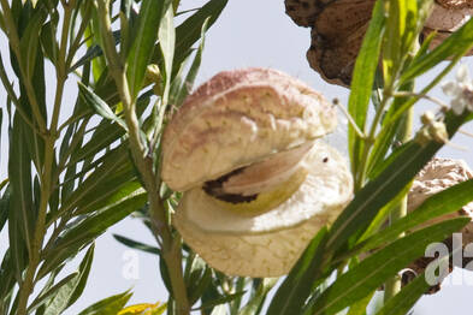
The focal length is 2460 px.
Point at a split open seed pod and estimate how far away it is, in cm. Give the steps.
Pixel: (254, 170)
Endpoints: (253, 67), (254, 275)
Apparent size = √((254 − 253)² + (275 − 67)²) = 208 px
Real size ≈ 6.8 cm
Depth = focal length × real size ÷ apparent size = 2460 × 6.8 ÷ 208 = 80.4 cm
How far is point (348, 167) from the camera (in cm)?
83.0
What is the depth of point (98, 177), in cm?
97.1
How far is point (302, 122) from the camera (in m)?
0.81
